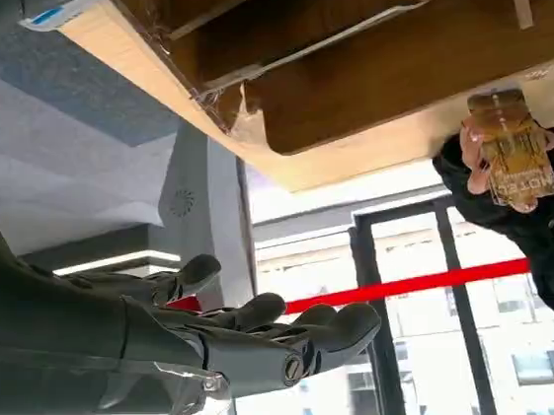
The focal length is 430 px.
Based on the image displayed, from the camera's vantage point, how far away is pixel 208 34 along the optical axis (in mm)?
160

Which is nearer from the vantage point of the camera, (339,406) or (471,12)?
(471,12)

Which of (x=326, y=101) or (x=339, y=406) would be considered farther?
(x=339, y=406)

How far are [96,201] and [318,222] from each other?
169.1cm

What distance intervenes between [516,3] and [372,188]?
307.4 cm

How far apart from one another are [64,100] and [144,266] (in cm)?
179.9

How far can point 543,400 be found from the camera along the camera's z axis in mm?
2805

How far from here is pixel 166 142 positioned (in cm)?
203.2

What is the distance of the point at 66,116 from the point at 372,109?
6.017 feet

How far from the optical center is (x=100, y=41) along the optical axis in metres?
0.29

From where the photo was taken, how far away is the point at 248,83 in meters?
0.19

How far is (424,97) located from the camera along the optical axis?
0.482ft

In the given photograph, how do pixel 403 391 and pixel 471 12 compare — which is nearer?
pixel 471 12

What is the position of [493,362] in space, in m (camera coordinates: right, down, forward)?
(1.488, 1.070, 2.968)

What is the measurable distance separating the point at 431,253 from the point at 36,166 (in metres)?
2.76

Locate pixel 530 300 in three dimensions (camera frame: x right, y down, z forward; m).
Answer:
(1.743, 0.639, 2.971)

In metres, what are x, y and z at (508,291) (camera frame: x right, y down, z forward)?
(1.626, 0.593, 3.043)

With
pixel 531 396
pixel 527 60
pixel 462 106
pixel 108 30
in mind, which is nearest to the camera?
pixel 527 60

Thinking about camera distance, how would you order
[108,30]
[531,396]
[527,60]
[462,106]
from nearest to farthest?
[527,60] < [108,30] < [462,106] < [531,396]

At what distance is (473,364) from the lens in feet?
9.84

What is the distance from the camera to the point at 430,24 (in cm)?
15.0

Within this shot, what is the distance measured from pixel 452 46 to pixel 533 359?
3.38 m

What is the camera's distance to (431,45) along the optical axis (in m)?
0.15
